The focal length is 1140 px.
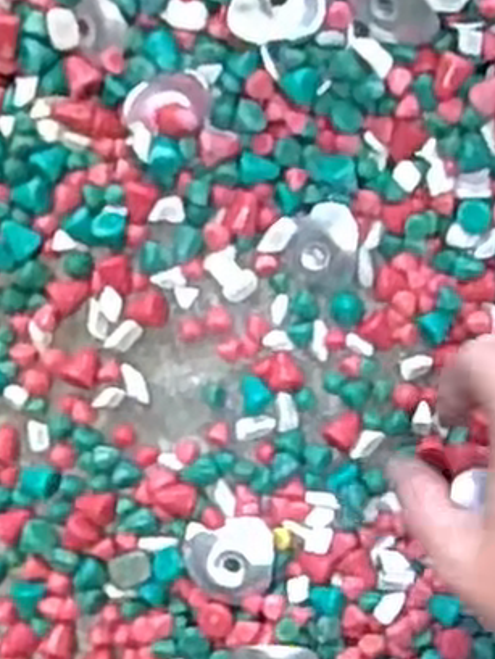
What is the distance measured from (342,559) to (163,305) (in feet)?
0.42

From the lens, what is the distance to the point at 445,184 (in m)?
0.45

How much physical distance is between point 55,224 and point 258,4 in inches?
4.73

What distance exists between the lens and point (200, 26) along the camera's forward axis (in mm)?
454

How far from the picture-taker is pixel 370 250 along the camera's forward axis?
18.26 inches

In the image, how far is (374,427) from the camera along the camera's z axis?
461 mm

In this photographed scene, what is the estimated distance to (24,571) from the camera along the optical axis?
47.4 centimetres

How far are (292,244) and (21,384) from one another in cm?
12.5

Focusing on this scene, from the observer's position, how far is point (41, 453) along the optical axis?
476 mm

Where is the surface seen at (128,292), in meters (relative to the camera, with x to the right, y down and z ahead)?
(-0.048, -0.014, 0.475)

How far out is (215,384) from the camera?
1.549ft

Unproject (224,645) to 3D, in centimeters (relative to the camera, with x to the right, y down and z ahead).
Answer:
(-0.9, 12.8, 45.5)

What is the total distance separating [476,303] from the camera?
0.46 m

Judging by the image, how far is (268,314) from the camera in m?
0.47

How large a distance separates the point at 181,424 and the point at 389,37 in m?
0.17

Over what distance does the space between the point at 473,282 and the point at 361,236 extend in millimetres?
49

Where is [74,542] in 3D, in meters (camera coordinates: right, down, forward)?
(-0.070, 0.088, 0.470)

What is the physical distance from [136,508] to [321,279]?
0.397ft
